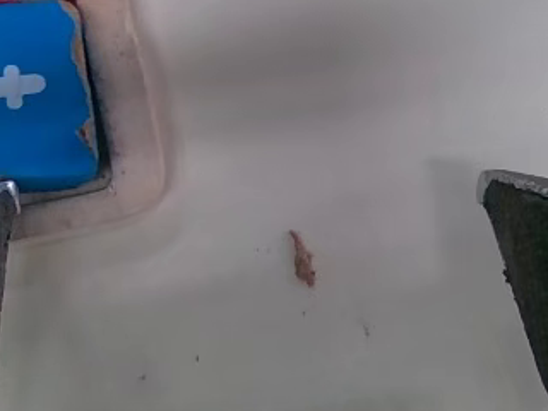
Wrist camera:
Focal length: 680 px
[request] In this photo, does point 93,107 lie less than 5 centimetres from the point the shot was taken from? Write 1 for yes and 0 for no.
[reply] 0
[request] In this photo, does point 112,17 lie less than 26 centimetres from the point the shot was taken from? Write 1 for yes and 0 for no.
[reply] 1
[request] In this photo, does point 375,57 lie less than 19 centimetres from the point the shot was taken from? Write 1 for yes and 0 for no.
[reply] 1
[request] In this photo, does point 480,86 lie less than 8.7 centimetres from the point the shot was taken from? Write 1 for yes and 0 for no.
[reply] 0
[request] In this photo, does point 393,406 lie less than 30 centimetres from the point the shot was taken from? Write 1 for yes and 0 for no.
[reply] 1
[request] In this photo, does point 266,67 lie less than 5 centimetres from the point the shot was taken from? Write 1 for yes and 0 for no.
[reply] 0
